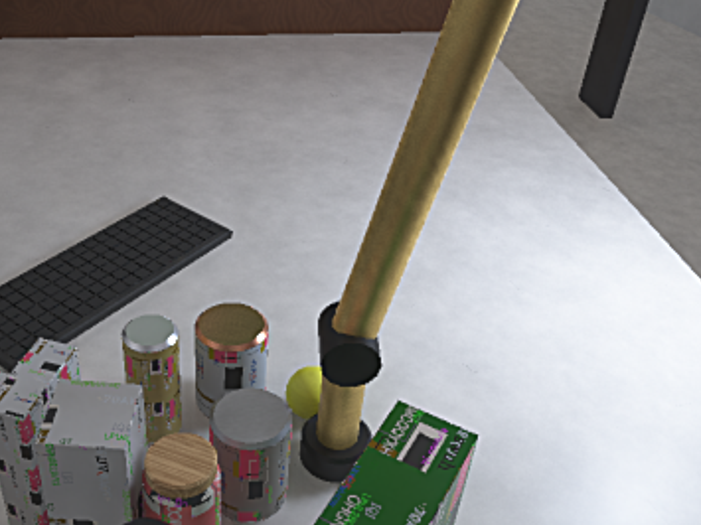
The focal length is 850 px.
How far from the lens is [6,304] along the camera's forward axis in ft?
3.179

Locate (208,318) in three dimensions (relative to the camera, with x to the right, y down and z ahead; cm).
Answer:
(-14.3, 5.7, 84.4)

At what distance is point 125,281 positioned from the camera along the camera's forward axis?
3.365 feet

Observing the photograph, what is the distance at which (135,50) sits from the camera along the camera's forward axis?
161.9 centimetres

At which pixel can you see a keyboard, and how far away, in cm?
(85, 281), 101.8 cm

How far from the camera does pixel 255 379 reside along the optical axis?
2.805 ft

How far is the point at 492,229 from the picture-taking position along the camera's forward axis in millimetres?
1227

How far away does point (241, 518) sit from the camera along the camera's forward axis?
775 mm

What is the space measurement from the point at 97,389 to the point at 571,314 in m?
0.651

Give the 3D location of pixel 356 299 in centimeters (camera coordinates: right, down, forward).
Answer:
(0.5, 3.1, 71.6)

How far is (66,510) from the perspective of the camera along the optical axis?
63.8 cm

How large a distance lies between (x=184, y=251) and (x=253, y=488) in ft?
1.375

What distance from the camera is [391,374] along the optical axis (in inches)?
38.03

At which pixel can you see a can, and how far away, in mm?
(251, 452), 722 mm
